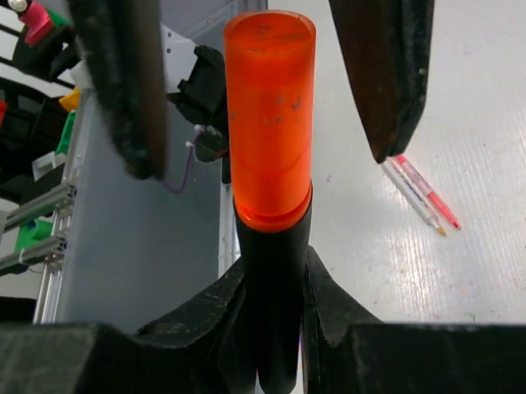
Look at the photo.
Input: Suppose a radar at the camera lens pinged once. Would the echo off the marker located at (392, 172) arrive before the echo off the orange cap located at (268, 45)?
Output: no
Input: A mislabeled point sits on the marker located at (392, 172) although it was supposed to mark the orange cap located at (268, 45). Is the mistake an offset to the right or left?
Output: right
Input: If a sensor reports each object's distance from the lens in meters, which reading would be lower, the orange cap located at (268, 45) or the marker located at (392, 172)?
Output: the orange cap
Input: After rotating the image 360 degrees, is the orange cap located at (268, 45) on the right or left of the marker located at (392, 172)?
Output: left
